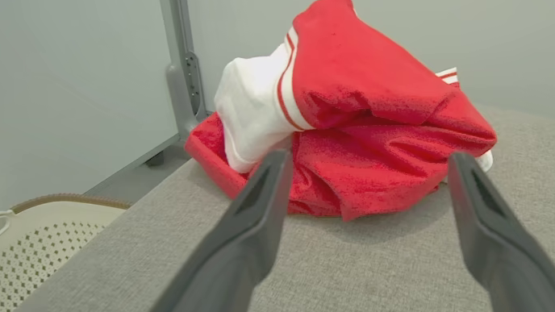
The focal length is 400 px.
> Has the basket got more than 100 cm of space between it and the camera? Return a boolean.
False
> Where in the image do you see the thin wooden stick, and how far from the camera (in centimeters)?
I can't tell, because I don't see any thin wooden stick.
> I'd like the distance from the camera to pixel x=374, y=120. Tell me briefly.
Maybe 27.2 cm.
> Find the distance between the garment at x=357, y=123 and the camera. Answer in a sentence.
It's about 27.6 cm away.
